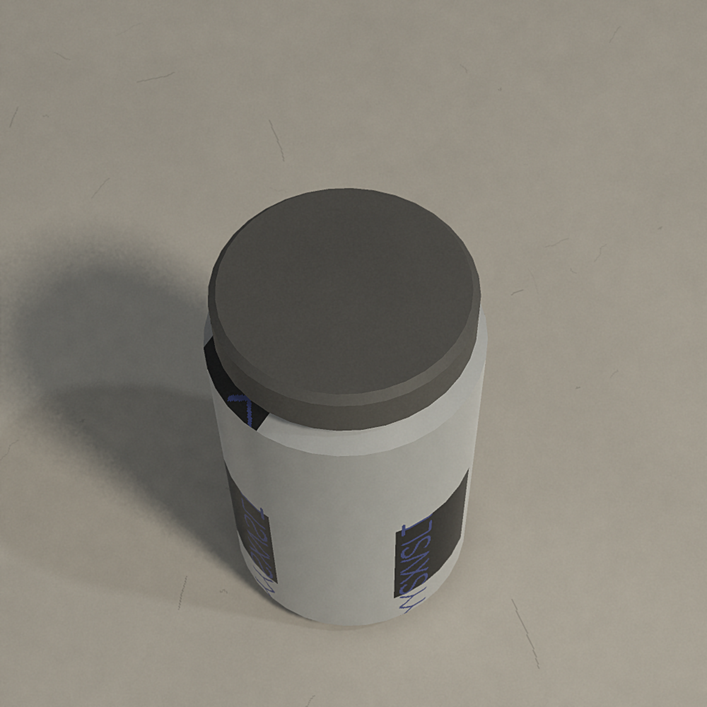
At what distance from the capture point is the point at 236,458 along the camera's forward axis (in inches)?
13.84

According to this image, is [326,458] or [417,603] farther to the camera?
[417,603]

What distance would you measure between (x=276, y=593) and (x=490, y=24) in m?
0.280

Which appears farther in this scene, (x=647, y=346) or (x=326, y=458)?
(x=647, y=346)

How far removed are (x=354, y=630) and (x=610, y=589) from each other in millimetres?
82

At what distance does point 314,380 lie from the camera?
310 mm

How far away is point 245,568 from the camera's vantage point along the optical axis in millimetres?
425

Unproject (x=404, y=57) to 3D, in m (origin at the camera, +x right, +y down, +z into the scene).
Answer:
(0.021, -0.124, 0.556)

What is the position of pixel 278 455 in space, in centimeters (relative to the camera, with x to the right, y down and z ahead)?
(-1.9, 2.5, 32.9)

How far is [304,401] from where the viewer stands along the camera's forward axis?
30.9 centimetres

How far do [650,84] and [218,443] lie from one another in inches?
9.40

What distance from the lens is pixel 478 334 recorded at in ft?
1.111

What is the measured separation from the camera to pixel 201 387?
464 mm

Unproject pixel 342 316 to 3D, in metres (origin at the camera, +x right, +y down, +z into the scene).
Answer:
(-0.003, -0.009, 0.321)

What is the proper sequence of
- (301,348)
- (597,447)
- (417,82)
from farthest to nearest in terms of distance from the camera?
(417,82), (597,447), (301,348)

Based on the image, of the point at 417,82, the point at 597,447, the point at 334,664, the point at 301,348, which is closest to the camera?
the point at 301,348

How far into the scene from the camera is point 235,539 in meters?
0.431

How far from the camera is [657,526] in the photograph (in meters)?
0.431

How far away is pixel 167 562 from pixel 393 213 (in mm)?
152

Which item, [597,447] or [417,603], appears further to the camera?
[597,447]

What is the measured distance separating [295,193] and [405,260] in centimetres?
19.2

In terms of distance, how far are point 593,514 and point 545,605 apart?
0.121 feet

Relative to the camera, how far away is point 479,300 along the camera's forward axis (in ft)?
1.067
